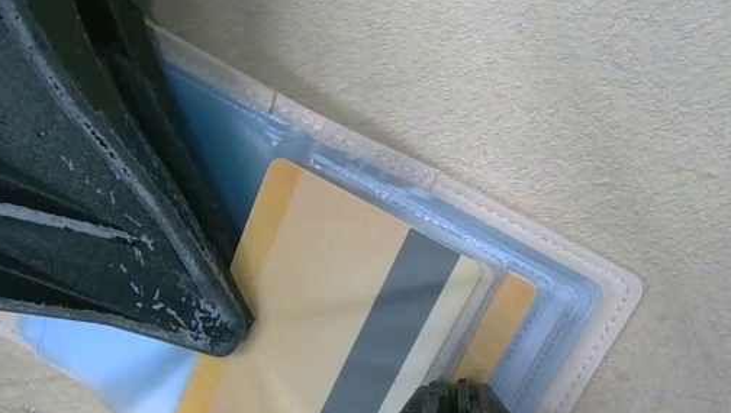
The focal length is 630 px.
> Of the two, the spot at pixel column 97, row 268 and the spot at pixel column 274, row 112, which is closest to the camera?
The spot at pixel column 97, row 268.
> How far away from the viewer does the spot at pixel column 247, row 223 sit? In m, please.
0.156 meters.
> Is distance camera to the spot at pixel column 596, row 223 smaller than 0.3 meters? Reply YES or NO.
YES.
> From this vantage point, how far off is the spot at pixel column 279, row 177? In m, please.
0.153 meters.
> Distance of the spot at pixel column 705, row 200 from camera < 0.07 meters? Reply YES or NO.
NO.
